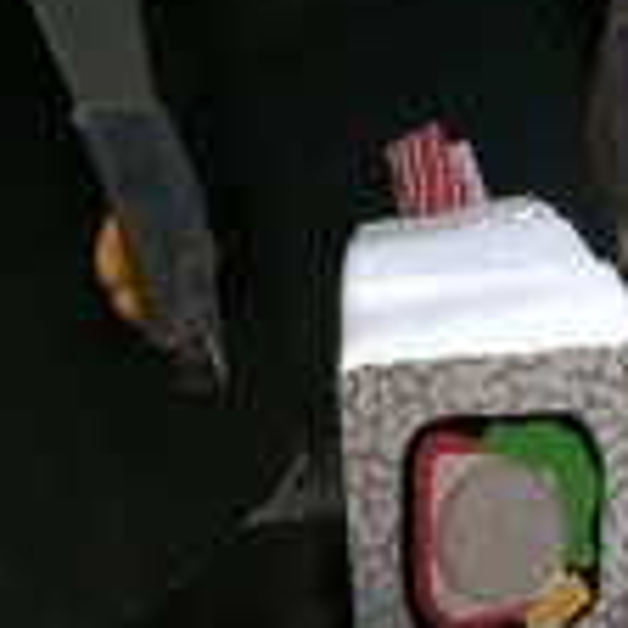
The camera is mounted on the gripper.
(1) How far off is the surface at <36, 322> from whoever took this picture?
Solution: Maybe 43.2 centimetres.
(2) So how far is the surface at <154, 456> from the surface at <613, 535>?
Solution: Close to 29.9 centimetres.
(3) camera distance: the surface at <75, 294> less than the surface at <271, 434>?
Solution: no
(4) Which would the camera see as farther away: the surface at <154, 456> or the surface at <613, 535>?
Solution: The surface at <154, 456>.
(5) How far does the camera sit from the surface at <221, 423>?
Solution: Depth: 37.7 centimetres.
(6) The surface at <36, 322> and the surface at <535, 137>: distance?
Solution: Roughly 24.2 centimetres.
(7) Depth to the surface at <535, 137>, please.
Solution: About 40.7 centimetres.
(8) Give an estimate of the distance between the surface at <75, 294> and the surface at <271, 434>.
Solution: Looks like 12.4 centimetres.
